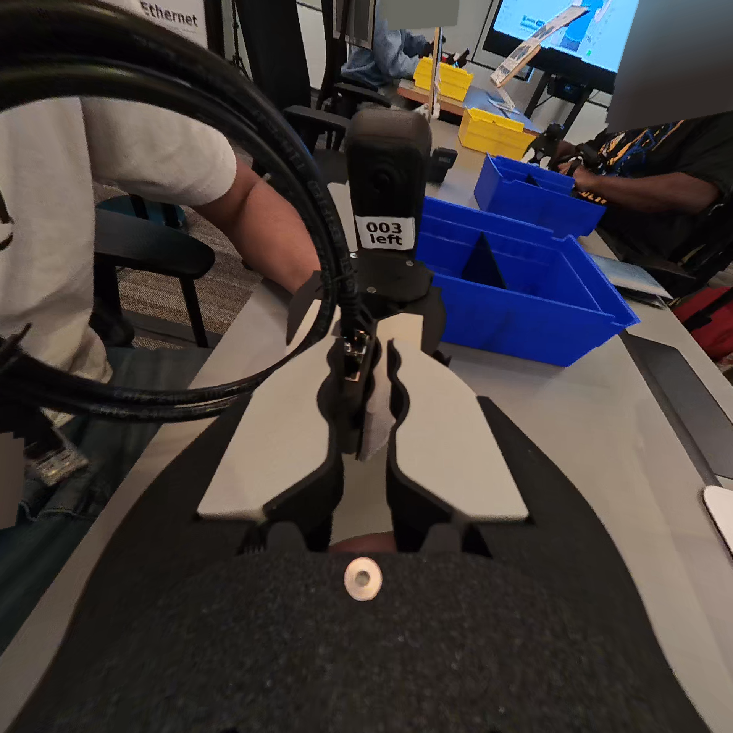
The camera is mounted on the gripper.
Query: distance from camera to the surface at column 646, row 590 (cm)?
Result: About 26.5 centimetres from the camera.
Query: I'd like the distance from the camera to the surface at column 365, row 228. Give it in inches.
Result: Looks like 8.2 inches.
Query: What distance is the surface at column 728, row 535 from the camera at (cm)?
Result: That's 31.4 centimetres.
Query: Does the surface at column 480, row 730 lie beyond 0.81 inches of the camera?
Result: yep
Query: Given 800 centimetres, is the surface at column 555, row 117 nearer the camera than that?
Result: yep
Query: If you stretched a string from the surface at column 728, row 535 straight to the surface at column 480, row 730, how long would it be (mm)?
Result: About 470 millimetres, straight-line.
